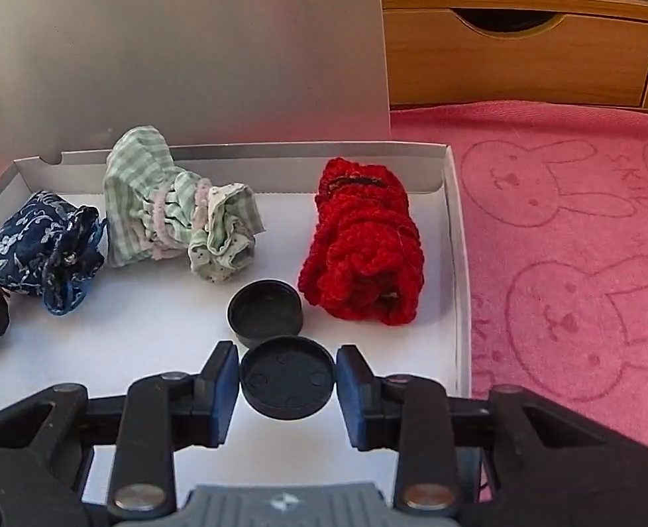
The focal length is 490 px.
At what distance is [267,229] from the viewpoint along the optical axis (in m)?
0.27

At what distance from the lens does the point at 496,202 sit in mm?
272

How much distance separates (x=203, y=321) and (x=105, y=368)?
5.5cm

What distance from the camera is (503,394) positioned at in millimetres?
90

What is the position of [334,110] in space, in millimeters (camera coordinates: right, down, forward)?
(7, -92, 289)

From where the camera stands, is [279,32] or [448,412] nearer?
[448,412]

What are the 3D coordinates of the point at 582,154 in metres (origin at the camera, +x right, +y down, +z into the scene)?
(0.174, -0.070, 0.293)

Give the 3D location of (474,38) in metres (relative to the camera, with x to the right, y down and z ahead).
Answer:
(0.101, -0.145, 0.289)

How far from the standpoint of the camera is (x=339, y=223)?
203mm

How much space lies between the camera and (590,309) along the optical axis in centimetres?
21.8

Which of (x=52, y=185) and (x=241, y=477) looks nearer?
(x=241, y=477)

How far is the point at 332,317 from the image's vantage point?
0.23m

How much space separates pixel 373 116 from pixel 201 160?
106mm

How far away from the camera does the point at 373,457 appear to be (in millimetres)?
183

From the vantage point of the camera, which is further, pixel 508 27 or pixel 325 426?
pixel 508 27

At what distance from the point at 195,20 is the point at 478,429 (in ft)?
0.91

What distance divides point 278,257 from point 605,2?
0.27 metres

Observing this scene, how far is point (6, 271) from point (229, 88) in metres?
0.17

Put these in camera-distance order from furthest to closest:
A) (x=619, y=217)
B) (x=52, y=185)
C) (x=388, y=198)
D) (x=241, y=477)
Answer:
(x=52, y=185) > (x=619, y=217) > (x=388, y=198) > (x=241, y=477)

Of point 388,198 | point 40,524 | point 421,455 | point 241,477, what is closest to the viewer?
point 40,524

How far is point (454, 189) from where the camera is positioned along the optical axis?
9.12 inches

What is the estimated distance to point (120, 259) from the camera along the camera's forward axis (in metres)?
0.25

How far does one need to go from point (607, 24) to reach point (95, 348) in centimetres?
37.3
